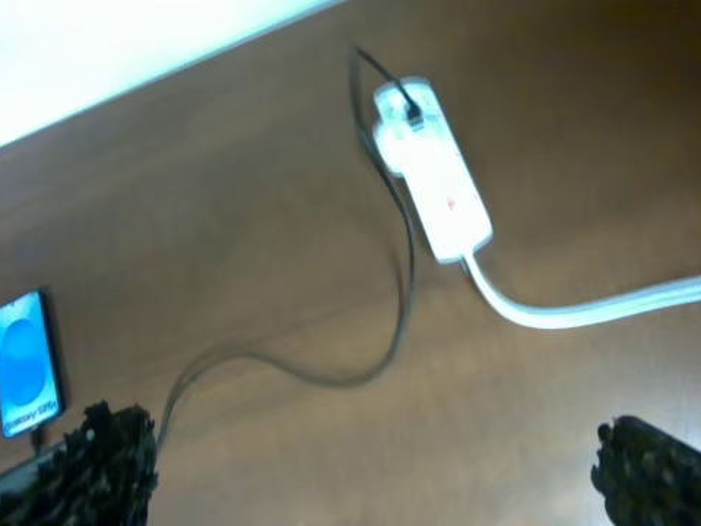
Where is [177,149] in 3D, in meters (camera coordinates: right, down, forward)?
(-0.223, -0.147, 0.631)

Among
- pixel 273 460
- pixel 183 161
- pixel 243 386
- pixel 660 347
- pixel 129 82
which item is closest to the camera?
pixel 660 347

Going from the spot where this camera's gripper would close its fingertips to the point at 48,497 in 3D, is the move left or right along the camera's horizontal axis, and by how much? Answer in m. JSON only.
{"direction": "left", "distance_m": 0.049}

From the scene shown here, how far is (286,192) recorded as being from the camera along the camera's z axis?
57.2 centimetres

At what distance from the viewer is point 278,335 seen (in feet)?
1.707

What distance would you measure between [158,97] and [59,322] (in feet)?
1.049

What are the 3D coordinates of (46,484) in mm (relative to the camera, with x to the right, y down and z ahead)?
(-43, 31, 69)

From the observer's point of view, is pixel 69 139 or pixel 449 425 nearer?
pixel 449 425

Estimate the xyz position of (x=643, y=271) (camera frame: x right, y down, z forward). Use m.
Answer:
(0.291, 0.008, 0.448)

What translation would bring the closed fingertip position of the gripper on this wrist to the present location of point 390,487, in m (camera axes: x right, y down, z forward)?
(0.032, 0.179, 0.354)

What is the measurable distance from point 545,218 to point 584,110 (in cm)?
13.9

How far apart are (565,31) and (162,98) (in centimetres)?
53.0

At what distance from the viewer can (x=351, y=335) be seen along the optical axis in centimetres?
50.1

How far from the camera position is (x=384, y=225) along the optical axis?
528mm

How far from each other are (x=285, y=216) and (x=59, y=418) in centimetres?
34.0

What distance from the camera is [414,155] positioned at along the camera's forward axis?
491mm

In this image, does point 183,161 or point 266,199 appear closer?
point 266,199

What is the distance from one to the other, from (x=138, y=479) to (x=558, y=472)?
1.396ft

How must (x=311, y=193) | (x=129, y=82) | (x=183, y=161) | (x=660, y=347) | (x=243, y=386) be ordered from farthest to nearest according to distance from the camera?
(x=129, y=82)
(x=183, y=161)
(x=311, y=193)
(x=243, y=386)
(x=660, y=347)

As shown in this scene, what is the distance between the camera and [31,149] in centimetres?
69.2

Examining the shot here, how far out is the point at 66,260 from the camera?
2.028 feet

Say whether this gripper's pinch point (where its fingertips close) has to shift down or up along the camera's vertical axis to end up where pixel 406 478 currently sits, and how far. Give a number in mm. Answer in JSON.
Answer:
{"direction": "down", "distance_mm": 170}

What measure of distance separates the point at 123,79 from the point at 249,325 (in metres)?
0.394

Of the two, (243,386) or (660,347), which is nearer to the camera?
(660,347)

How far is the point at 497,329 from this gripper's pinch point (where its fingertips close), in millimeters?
399

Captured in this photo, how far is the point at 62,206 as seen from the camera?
25.47 inches

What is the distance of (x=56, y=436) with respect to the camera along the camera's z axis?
548mm
